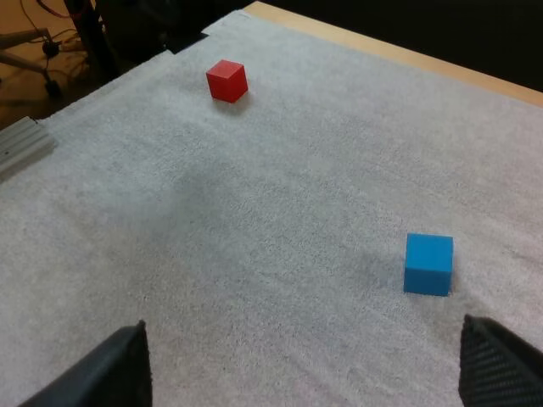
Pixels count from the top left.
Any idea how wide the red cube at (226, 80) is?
5.3 centimeters
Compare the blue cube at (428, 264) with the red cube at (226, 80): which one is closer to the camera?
the blue cube
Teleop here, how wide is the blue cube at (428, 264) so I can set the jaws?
4.1 centimeters
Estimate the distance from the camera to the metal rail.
69.3 centimeters
